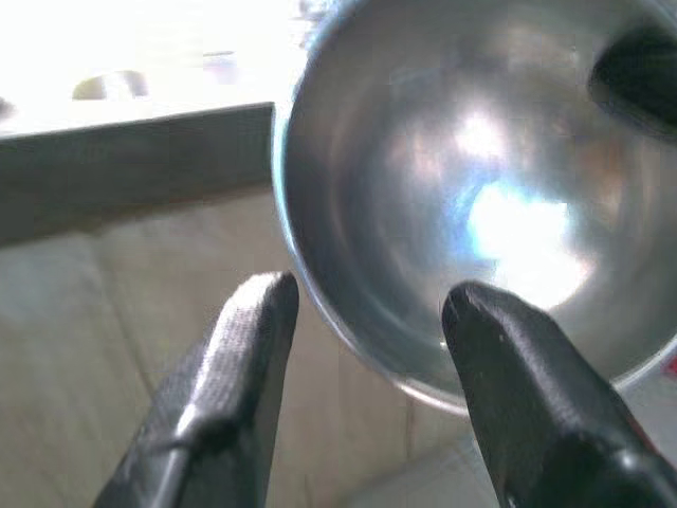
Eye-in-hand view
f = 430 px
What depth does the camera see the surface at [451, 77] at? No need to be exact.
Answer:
~160 mm
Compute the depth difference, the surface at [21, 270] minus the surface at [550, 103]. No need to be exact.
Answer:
~244 mm
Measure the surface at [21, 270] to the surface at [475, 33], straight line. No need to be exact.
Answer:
~441 mm
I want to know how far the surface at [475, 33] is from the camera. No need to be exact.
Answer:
~151 mm
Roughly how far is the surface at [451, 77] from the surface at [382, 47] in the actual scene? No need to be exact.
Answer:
~30 mm
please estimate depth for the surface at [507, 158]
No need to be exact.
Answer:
~167 mm
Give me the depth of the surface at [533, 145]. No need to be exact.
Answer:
~165 mm
